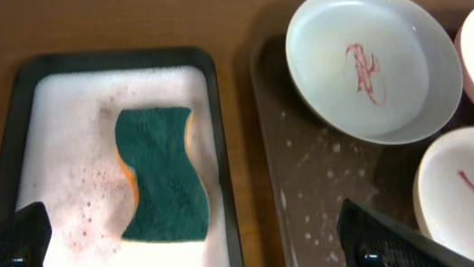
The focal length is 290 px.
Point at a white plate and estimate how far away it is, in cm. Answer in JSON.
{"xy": [374, 66], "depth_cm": 32.6}
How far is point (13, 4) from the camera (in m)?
0.373
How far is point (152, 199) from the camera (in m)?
0.242
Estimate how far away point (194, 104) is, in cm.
30.2
